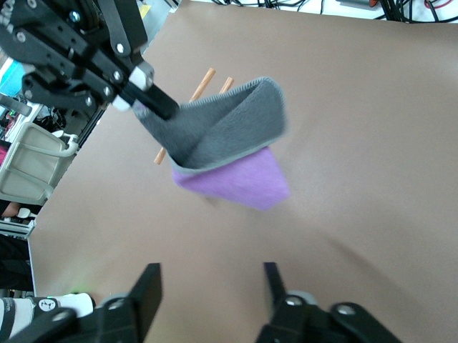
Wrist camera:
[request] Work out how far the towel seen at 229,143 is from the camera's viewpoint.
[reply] Approx. 0.248 metres
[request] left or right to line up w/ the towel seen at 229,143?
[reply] Right
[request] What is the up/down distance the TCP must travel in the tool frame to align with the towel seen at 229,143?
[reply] 0.076 metres up
